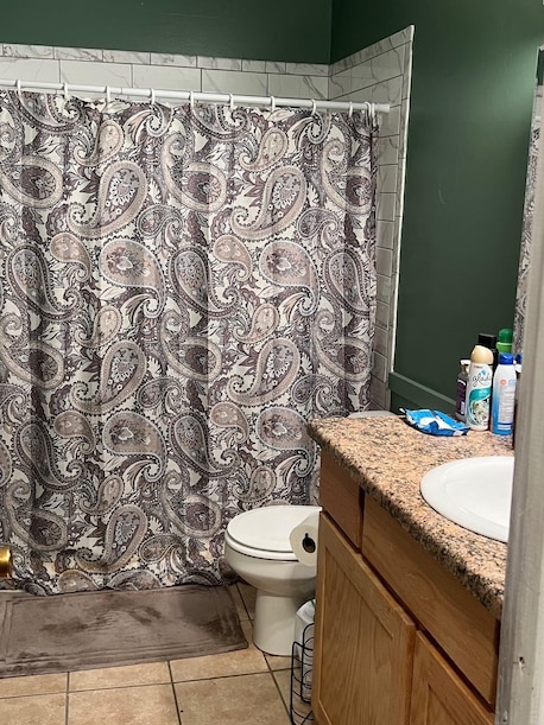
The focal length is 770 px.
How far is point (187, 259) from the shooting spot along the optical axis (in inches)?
108

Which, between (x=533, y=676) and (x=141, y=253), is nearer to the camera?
(x=533, y=676)

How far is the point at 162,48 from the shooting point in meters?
3.21

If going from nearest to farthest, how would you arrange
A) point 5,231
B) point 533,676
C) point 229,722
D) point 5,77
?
point 533,676, point 229,722, point 5,231, point 5,77

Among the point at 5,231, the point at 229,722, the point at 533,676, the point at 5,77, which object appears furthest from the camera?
the point at 5,77

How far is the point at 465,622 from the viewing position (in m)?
1.23

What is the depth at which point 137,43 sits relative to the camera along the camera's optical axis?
3.19m

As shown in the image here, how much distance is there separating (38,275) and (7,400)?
0.45 metres

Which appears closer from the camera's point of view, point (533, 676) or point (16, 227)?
point (533, 676)

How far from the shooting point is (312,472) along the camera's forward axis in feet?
9.72

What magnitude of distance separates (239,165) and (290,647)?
1627mm

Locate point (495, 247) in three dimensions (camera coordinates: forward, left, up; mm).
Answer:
(2103, -608, 314)

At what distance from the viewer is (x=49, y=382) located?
2.72 metres

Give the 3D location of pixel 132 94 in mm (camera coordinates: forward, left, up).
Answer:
(2639, 483, 928)

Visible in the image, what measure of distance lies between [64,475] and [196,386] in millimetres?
577

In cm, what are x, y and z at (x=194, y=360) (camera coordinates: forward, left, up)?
(282, 29, 1)

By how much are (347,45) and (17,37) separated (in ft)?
4.41

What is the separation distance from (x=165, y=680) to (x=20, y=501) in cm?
87

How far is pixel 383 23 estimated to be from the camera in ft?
9.18

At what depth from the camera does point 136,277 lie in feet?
8.92

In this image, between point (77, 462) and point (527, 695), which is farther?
point (77, 462)

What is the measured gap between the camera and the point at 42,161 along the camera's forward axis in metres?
2.59

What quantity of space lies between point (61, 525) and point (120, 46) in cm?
195
